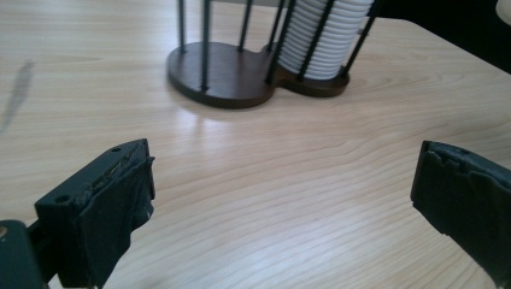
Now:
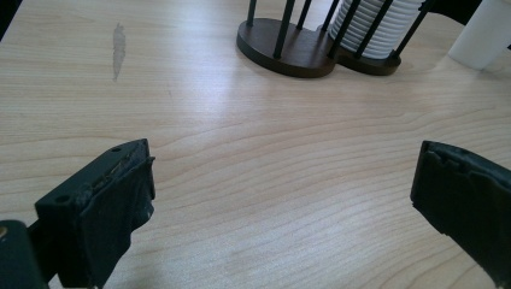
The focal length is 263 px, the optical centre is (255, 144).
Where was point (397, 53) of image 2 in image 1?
[345, 70]
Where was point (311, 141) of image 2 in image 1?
[228, 189]
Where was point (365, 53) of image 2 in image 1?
[308, 75]
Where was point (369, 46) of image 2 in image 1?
[311, 66]
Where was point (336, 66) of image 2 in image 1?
[278, 91]
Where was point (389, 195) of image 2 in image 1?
[308, 250]
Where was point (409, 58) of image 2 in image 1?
[363, 73]
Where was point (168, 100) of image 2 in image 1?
[64, 153]
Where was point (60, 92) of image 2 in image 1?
out of view
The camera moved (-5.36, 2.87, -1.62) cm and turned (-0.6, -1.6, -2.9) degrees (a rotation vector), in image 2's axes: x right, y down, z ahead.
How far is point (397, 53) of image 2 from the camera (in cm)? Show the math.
Match in image 1: (345, 70)
Lens distortion: small
Corrected for the turn = (345, 70) rotated by (0.6, 1.6, 2.9) degrees = (357, 71)
Shift in x = 357 - 397 = -40 px
Pixels from centre = 357 - 255 = 102 px
Depth = (focal length * move right - pixels from centre * move ahead) / shift = (263 * (-5.36) - 102 * (-1.62)) / (-40) = (-1409.68 - (-165.24)) / (-40) = -1244.44 / (-40) = 31.1 cm
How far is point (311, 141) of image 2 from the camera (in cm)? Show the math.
Match in image 1: (228, 189)
Lens distortion: small
Corrected for the turn = (228, 189) rotated by (0.6, 1.6, 2.9) degrees = (233, 185)
Shift in x = 233 - 311 = -78 px
Pixels from centre = 233 - 255 = -22 px
Depth = (focal length * move right - pixels from centre * move ahead) / shift = (263 * (-5.36) - (-22) * (-1.62)) / (-78) = (-1409.68 - 35.64) / (-78) = -1445.32 / (-78) = 18.5 cm
